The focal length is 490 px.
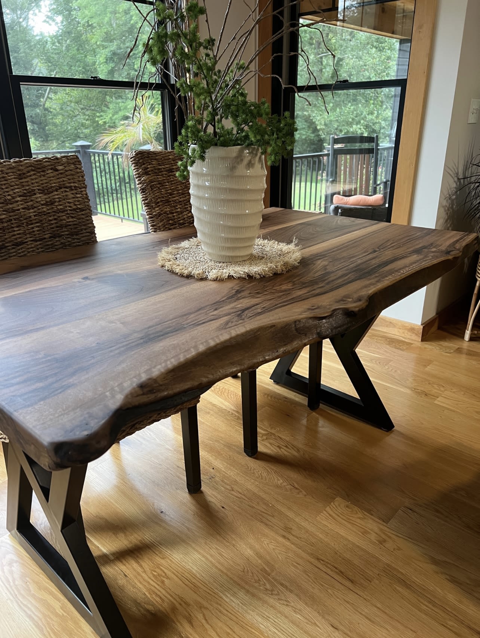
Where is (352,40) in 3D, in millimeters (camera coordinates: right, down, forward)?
(589, -1453, 2543)

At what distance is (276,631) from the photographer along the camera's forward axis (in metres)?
1.13

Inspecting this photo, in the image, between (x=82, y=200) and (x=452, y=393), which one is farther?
(x=452, y=393)

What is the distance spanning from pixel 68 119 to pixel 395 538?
2.16 meters

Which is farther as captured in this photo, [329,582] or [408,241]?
[408,241]

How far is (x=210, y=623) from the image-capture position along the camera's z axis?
116 cm

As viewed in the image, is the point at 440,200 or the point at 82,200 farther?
the point at 440,200

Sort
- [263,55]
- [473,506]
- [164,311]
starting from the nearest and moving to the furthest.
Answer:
[164,311]
[473,506]
[263,55]

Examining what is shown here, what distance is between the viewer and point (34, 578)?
1281 millimetres

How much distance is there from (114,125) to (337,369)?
5.41 ft

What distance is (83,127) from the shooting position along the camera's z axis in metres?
2.32

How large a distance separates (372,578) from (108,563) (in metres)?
0.70

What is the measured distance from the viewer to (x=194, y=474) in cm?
154

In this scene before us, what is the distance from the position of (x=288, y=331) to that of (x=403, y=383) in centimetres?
143

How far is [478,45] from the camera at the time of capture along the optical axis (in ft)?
7.43

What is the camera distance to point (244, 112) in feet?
3.91

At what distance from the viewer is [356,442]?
5.91ft

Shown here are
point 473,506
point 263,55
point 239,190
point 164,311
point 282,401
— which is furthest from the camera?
point 263,55

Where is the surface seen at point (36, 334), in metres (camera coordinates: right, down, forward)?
(-0.39, 0.03, 0.93)

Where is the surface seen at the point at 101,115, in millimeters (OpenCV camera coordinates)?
(-677, -994, 2379)

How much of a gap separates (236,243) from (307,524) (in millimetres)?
844

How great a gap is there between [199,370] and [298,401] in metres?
1.34

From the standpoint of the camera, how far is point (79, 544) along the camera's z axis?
3.31 feet
